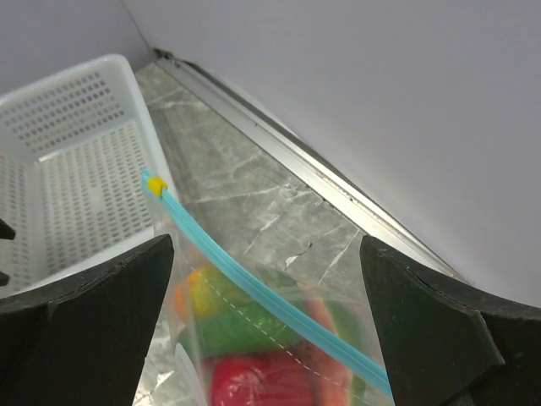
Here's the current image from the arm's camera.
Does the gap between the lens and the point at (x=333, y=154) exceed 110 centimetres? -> No
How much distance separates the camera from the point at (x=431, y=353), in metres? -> I'd estimate 0.08 metres.
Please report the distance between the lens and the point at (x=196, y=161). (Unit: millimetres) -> Estimated at 517 millimetres.
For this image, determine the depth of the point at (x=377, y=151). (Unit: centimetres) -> It's 37 centimetres away.
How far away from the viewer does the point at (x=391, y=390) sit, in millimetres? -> I'd say 109 millimetres.
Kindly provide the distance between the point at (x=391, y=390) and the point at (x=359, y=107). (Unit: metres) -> I'd say 0.28 metres.
